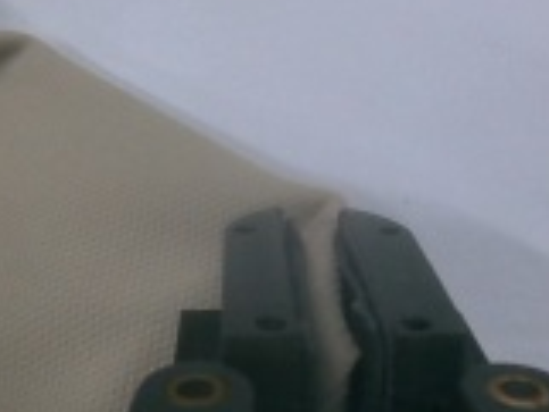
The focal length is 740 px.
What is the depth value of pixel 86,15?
About 0.158m.
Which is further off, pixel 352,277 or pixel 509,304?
Pixel 509,304.
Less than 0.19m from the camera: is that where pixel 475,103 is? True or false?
True.
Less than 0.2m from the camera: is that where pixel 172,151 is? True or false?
True.
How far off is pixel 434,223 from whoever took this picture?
About 0.118m.
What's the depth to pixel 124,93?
About 0.136m.
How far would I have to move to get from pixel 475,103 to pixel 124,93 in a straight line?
About 0.062m.
